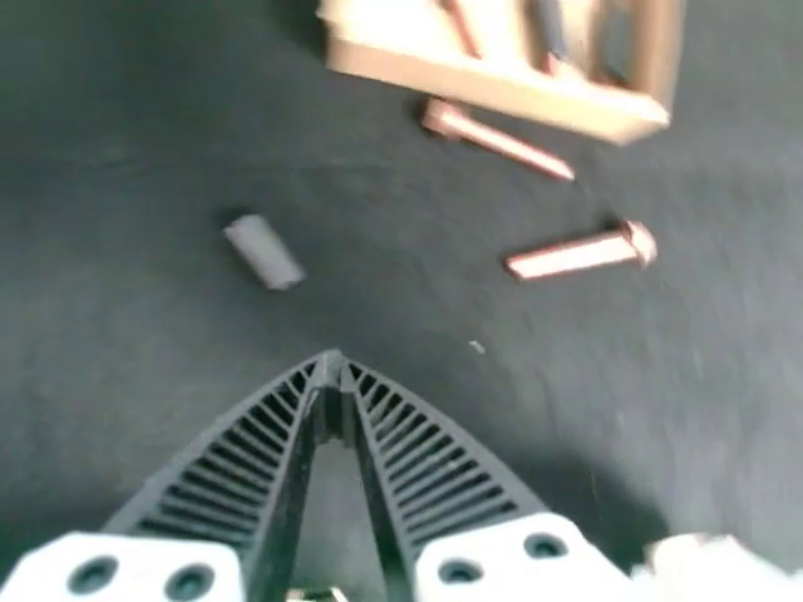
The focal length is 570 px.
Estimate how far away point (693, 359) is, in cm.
29.7
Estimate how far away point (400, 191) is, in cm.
28.4
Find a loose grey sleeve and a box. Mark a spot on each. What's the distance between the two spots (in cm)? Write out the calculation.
Loose grey sleeve: at (262, 250), depth ≈ 26.8 cm
Box: at (502, 99), depth ≈ 28.5 cm
Offset in the image plane ≈ 13.9 cm
Depth offset = 28.5 − 26.8 = 1.7 cm
Straight-line distance = √(offset in the image plane² + depth offset²) = √(13.9² + 1.7²) = 14.0 cm
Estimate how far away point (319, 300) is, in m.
0.278
